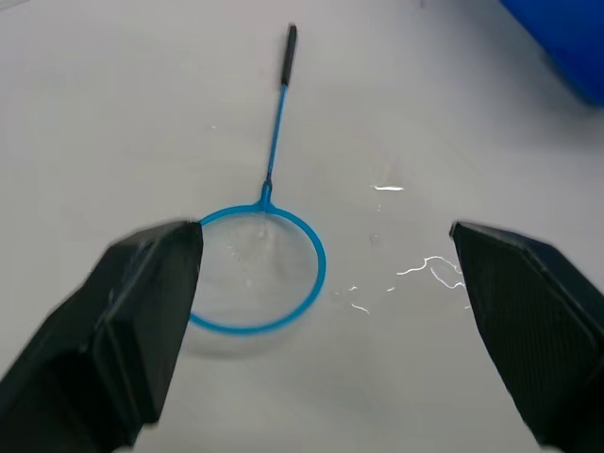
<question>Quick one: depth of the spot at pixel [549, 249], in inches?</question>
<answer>I'd estimate 2.7 in.</answer>
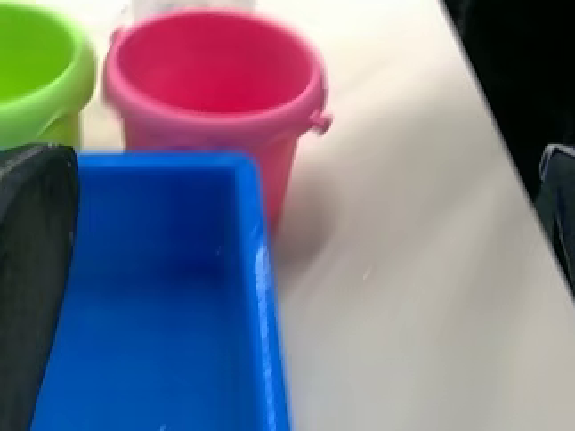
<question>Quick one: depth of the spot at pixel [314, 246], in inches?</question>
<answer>I'd estimate 15.2 in.</answer>
